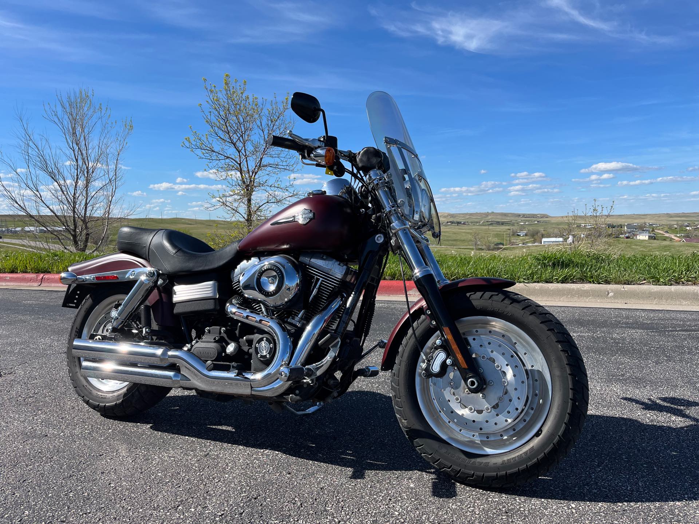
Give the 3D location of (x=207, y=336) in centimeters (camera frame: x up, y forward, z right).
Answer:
(-44, 302, -84)

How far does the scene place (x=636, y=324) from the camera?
236 inches

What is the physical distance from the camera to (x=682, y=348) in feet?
16.2

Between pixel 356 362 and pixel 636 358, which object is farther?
pixel 636 358

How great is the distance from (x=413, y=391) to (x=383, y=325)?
11.2 feet

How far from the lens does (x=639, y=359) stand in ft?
15.1

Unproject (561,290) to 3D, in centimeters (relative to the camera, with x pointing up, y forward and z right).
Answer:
(-43, 774, 322)

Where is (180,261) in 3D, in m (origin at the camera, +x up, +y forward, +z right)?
(0.00, 3.11, -1.03)

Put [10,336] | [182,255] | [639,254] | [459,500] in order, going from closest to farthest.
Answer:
1. [459,500]
2. [182,255]
3. [10,336]
4. [639,254]

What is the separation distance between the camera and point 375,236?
2.73 meters

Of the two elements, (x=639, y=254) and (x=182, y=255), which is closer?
(x=182, y=255)

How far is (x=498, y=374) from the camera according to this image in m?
2.46

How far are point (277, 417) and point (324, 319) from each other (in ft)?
3.58

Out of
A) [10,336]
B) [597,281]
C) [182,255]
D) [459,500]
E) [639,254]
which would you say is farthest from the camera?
[639,254]

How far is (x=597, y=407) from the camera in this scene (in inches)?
137

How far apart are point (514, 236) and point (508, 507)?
13.0 meters

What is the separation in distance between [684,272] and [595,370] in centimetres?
499

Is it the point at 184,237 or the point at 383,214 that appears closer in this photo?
the point at 383,214

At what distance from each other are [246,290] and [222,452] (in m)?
0.92

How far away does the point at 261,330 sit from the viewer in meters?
2.85

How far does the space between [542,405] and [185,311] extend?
206cm

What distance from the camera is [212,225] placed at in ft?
47.4

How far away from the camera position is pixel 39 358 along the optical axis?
484cm
